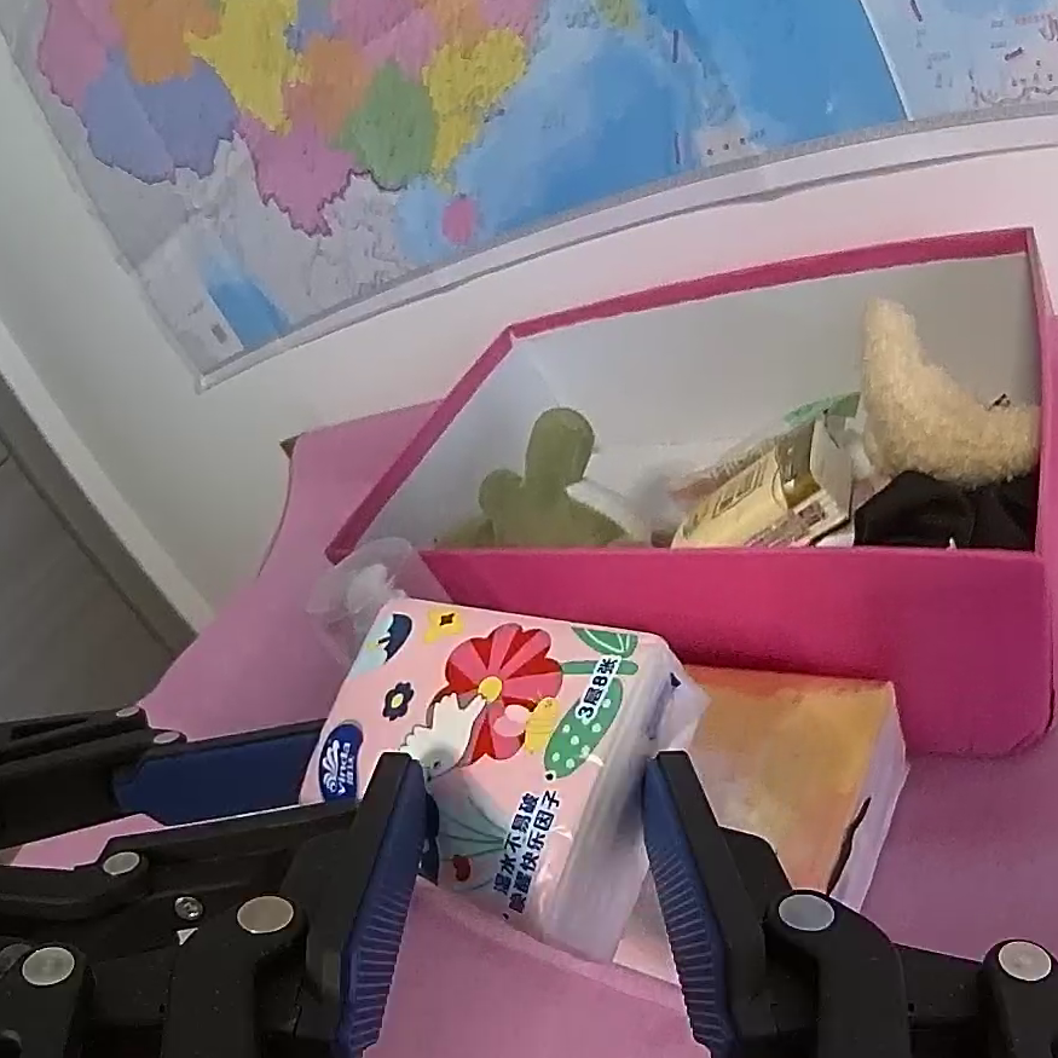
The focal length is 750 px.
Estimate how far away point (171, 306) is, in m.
0.702
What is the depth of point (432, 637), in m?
0.143
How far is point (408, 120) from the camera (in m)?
0.381
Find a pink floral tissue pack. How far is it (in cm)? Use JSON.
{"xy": [533, 727], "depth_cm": 11.8}
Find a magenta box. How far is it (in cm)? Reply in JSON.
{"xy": [675, 373], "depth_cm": 37.0}
